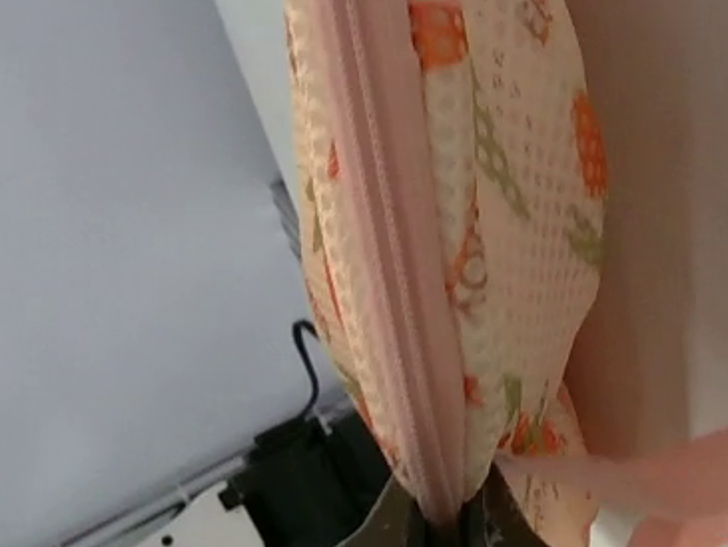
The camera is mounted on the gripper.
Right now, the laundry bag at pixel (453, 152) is 6.8 centimetres from the gripper tips.
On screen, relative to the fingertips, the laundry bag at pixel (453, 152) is higher.
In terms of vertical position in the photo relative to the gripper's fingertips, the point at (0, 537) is further down.
